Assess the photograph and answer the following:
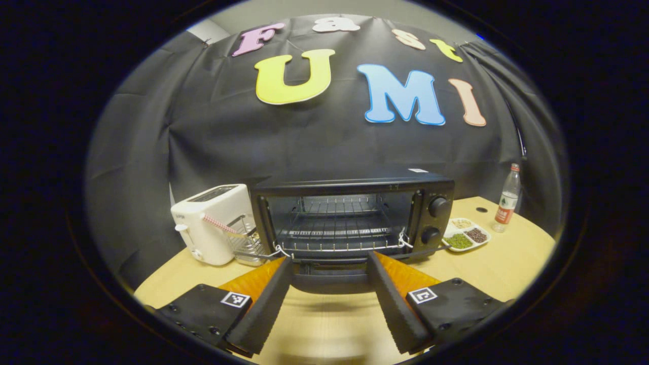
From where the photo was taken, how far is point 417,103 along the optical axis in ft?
1.600

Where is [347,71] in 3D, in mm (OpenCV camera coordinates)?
(88, -508, 484)

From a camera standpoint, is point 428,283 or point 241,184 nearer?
point 428,283

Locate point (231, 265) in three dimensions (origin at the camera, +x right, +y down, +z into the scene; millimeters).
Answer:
(-231, 226, 307)

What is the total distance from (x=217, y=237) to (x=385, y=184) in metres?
0.359

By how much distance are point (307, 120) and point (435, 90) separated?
1.927 feet

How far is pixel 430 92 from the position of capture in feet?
1.546

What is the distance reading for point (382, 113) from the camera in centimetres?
50.7

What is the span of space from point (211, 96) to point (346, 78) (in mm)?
606

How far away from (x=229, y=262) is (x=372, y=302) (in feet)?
1.131

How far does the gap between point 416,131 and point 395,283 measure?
0.596m

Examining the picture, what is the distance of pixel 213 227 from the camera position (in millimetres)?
279

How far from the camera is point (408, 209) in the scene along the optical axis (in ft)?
0.855

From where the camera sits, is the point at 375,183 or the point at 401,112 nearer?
the point at 375,183

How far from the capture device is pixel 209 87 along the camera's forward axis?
1.612ft

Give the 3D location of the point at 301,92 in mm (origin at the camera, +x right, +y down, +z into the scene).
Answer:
(-86, -380, 494)

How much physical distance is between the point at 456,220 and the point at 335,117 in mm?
553

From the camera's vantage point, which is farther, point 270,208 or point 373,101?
point 373,101

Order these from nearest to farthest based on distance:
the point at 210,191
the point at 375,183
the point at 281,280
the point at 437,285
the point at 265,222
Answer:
the point at 437,285
the point at 281,280
the point at 375,183
the point at 265,222
the point at 210,191

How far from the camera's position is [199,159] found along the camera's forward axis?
0.558 metres

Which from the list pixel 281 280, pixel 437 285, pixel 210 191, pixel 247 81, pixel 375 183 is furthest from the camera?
pixel 247 81

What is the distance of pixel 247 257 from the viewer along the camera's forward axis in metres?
0.317

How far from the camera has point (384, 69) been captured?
1.551 ft
